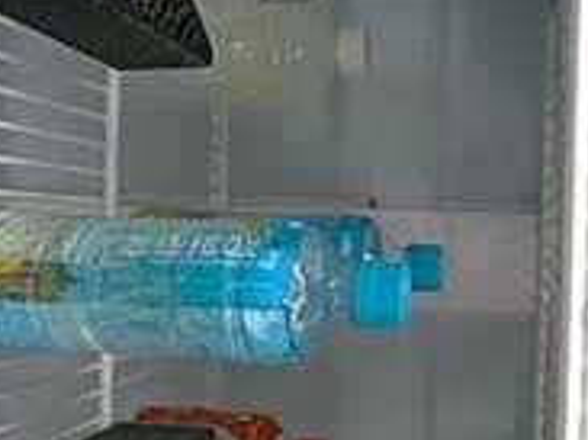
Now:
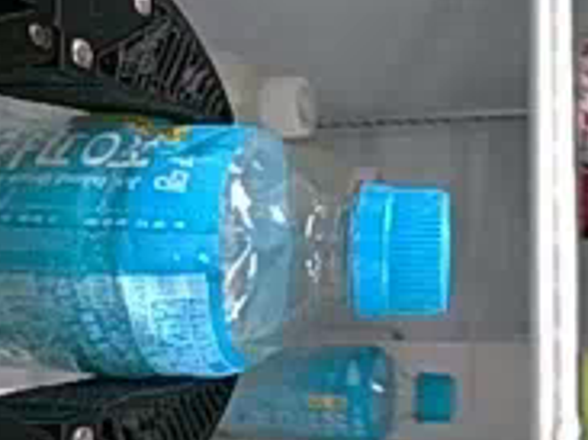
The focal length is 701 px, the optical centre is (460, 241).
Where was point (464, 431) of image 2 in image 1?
[449, 301]
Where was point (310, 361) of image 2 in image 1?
hidden
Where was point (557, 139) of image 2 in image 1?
out of view
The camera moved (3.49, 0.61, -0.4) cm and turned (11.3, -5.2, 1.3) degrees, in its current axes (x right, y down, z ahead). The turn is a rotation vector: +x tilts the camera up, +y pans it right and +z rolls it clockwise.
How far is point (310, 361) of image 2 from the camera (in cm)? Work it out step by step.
In image 1: hidden, so can't triangulate
Depth ≈ 43.0 cm
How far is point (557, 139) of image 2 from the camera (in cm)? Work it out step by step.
In image 1: out of view, so can't triangulate
Depth ≈ 25.5 cm
